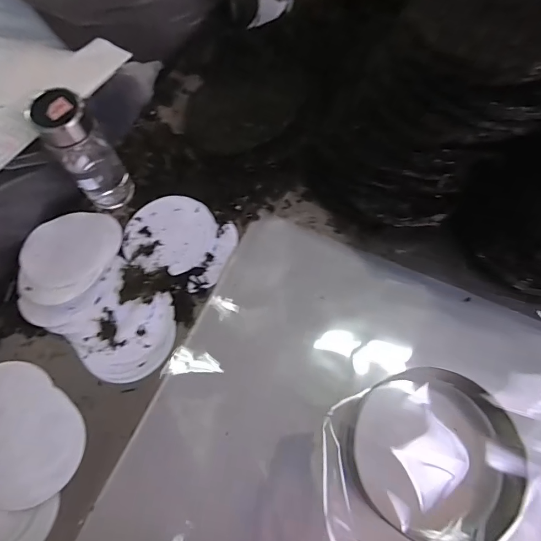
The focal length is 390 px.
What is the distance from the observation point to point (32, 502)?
433mm

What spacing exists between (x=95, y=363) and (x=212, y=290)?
0.17 meters

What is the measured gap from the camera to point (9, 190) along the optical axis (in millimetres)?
523

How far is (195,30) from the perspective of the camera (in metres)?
0.79

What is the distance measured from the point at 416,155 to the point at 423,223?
0.09m

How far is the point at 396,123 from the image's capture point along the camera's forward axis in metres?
0.46

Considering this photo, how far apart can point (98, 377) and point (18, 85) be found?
1.352 feet

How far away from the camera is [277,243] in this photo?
1.814ft

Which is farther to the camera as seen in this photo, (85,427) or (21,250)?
(21,250)

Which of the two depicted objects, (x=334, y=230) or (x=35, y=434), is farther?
(x=334, y=230)

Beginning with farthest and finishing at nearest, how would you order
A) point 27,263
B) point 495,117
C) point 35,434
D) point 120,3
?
1. point 120,3
2. point 27,263
3. point 35,434
4. point 495,117

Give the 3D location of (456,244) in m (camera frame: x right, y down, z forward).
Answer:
(0.257, -0.035, 0.537)

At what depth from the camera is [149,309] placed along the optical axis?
515 millimetres

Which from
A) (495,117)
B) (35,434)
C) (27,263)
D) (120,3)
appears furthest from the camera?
(120,3)

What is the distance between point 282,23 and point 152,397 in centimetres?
68.9

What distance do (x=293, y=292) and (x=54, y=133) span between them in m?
0.35

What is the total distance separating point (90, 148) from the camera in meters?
0.55

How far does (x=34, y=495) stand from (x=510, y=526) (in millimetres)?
499

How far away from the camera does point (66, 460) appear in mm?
452

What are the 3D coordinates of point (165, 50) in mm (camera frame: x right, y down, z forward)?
(-217, -456, 806)

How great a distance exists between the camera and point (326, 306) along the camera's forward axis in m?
0.55

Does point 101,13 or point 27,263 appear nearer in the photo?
point 27,263

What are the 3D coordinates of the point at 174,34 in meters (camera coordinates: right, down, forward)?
(-0.195, -0.478, 0.791)
